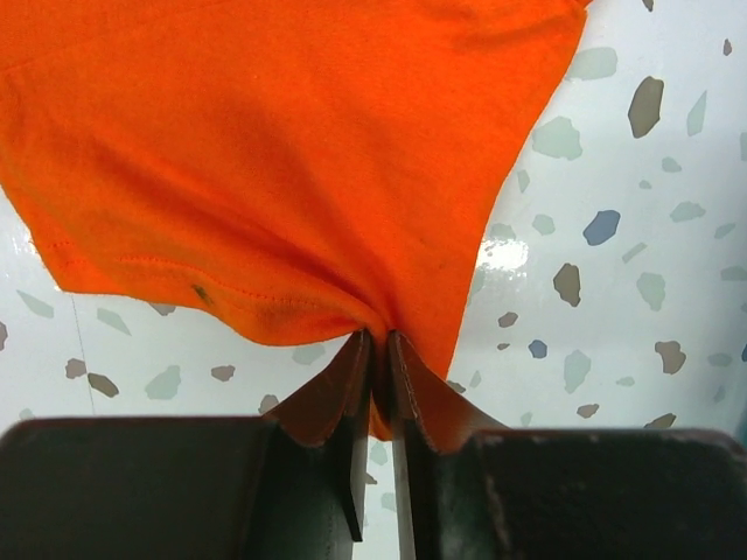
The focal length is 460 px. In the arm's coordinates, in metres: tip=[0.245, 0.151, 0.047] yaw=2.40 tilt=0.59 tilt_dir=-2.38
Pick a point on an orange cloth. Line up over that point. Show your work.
Orange cloth: pixel (284, 168)
Spot straight below the gripper: (377, 327)
Gap right in the image ≈ -0.031 m
Gap up in the image ≈ 0.053 m
Image right, in the arm's axes = (cos(yaw), sin(yaw)) = (cos(2.40), sin(2.40)) = (-0.737, 0.675)
Image up, in the arm's axes = (-sin(yaw), cos(yaw)) = (-0.675, -0.737)
Move = gap right × image right + gap up × image up = -0.031 × (-0.737, 0.675) + 0.053 × (-0.675, -0.737) = (-0.013, -0.060) m
Target = tip + move = (0.245, 0.151) + (-0.013, -0.060) = (0.232, 0.091) m
Distance to move = √((-0.013)² + (-0.060)²) = 0.061 m
Lined up already (within 0.02 m)? 0.061 ≥ 0.02, so no
